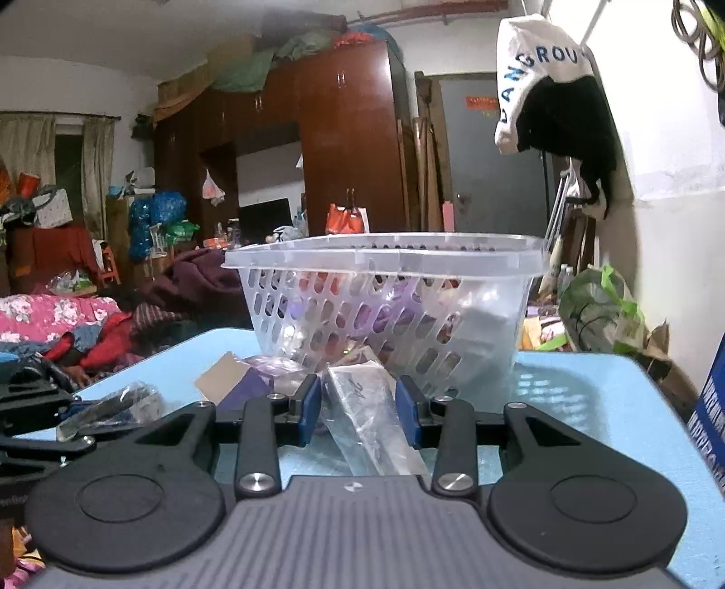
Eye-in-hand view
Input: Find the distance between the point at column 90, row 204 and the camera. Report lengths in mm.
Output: 2685 millimetres
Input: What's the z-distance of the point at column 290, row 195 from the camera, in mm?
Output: 3086 millimetres
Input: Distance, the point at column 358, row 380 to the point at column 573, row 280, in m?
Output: 0.77 metres
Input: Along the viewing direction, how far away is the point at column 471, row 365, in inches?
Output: 9 inches
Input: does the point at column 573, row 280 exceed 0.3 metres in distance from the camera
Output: yep
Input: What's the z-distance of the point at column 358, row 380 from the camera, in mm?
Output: 127 millimetres
